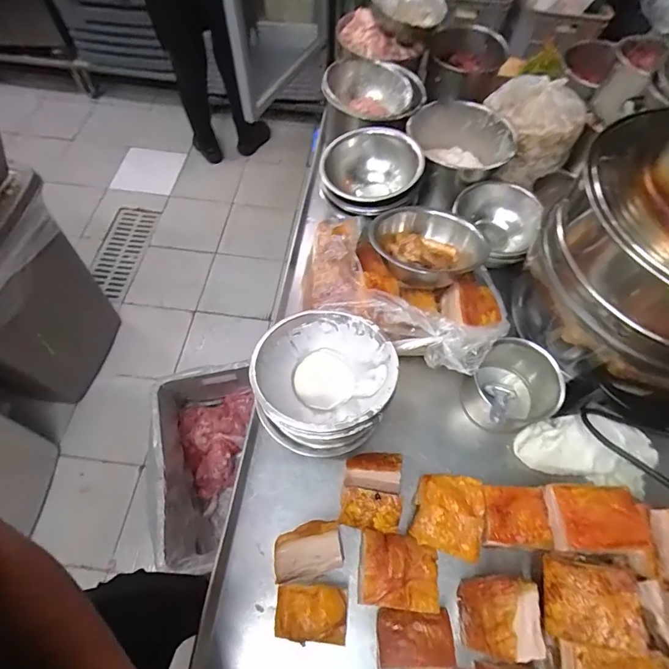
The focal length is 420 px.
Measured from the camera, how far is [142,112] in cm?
216.4

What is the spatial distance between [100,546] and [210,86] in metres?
2.090

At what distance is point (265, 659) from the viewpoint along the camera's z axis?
0.482 meters

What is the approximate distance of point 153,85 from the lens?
2.332 metres

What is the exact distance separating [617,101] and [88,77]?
2.458 metres

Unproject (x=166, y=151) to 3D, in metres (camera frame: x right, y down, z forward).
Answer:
(-0.888, -0.969, 2.208)

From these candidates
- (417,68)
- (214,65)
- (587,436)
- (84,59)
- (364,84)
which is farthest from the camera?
(84,59)

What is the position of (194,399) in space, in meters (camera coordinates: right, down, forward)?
(-0.442, 0.204, 1.321)

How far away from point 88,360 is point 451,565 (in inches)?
54.55

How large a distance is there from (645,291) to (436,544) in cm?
37.9

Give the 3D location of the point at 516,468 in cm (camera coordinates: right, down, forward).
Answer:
(26.0, 19.2, 59.6)

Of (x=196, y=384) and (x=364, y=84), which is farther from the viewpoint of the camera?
(x=196, y=384)

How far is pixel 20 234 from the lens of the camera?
42.44 inches

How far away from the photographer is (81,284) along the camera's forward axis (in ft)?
4.837

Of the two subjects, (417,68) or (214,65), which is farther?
(214,65)

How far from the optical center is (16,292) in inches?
42.01

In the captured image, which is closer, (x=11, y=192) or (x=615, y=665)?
(x=615, y=665)

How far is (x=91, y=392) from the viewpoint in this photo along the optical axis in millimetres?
1497

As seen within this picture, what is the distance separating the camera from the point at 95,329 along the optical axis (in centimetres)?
151.9

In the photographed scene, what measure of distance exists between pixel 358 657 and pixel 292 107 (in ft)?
7.601

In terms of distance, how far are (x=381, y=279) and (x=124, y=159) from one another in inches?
85.65

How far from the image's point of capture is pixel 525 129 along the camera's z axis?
761 mm

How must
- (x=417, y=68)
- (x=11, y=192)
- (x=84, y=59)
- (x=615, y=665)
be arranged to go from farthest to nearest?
(x=84, y=59) > (x=11, y=192) > (x=417, y=68) > (x=615, y=665)
